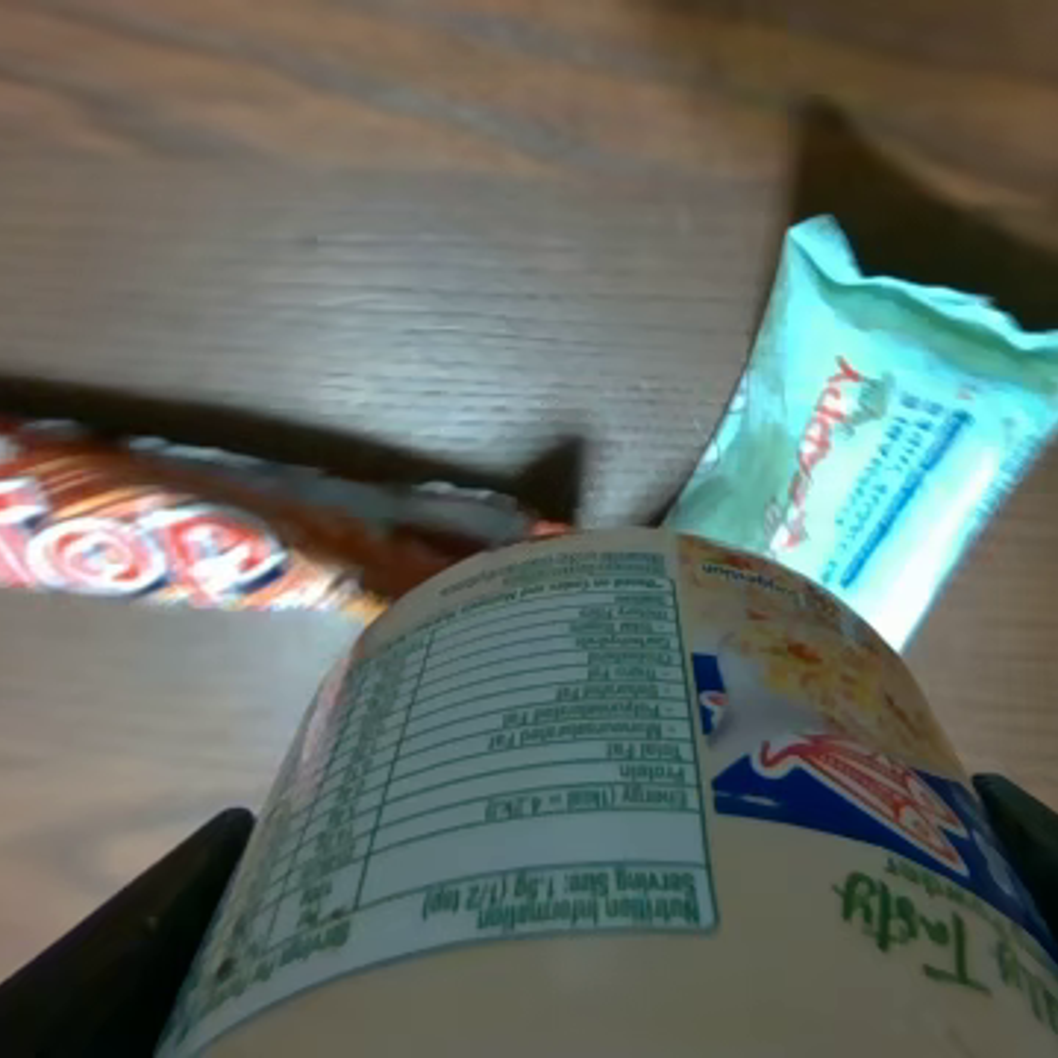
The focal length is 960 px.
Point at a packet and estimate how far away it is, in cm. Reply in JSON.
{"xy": [60, 509], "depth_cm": 22.1}
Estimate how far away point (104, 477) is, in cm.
22.0
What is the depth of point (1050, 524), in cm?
24.4
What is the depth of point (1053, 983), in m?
0.063
